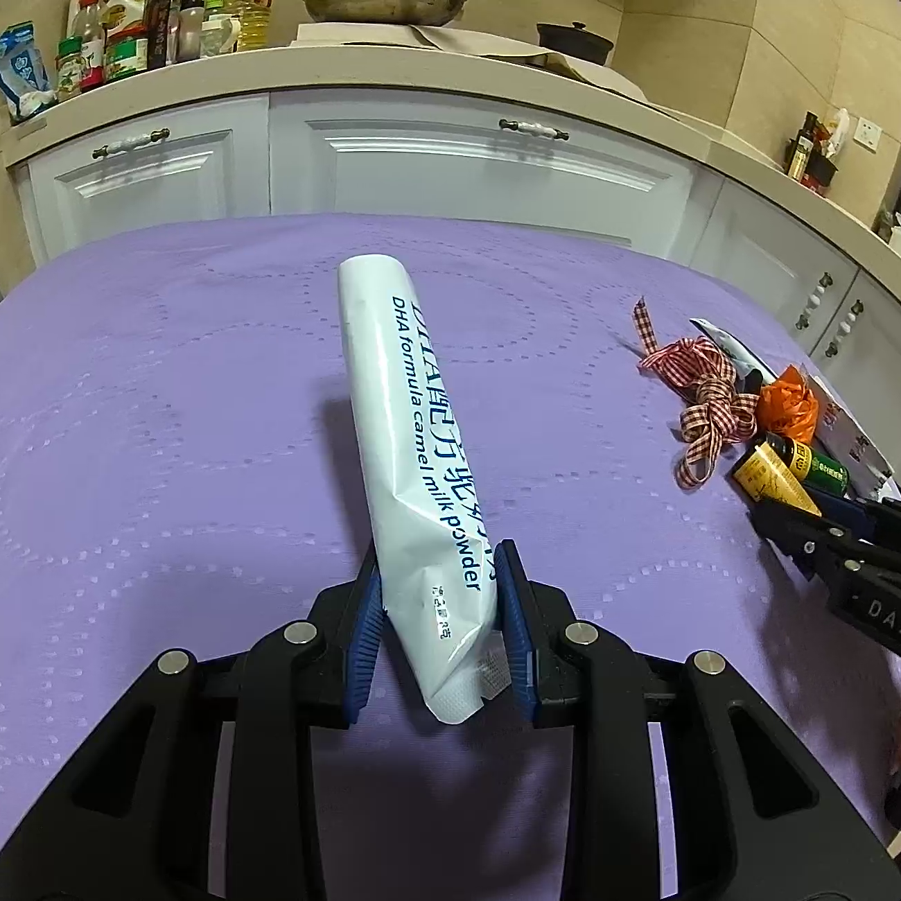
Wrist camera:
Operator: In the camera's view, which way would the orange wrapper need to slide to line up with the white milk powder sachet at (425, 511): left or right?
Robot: left
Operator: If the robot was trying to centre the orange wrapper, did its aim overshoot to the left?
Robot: yes
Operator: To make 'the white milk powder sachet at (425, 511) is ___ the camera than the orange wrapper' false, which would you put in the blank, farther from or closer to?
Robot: farther from
